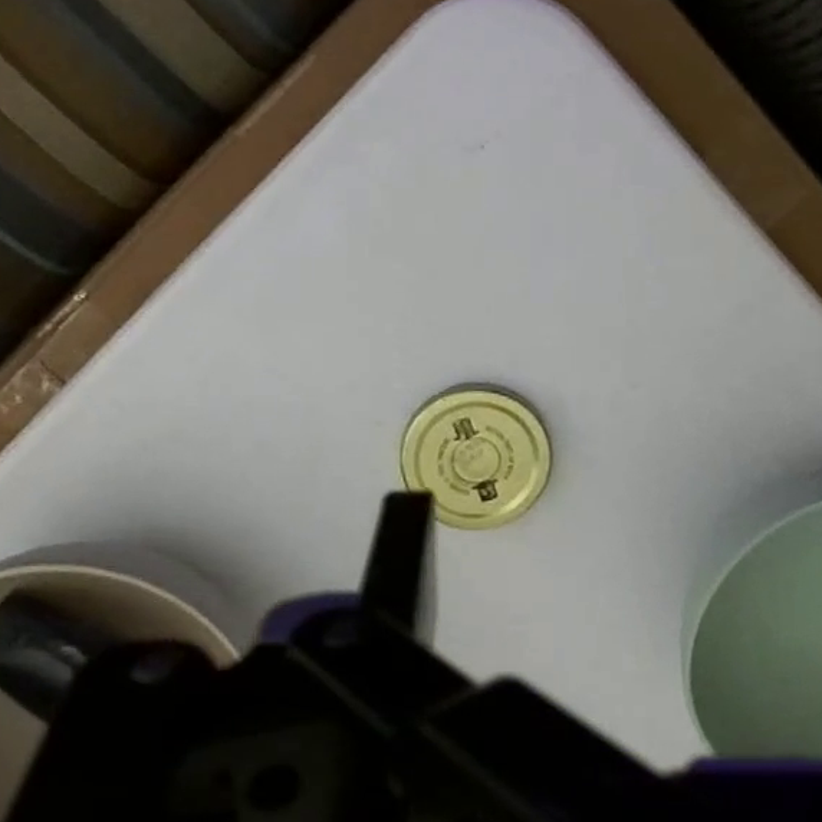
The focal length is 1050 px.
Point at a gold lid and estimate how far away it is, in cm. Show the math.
Pixel: (476, 440)
Edges: (403, 458), (549, 458)
Apparent size = 549 - 403 = 146 px
Actual size ~ 6.4 cm
Distance from the camera = focal length * actual size / apparent size = 1050 * 6.4 / 146 = 46.0 cm
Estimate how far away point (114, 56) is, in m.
0.463
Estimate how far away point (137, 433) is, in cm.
45.4
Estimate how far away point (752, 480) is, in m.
0.482
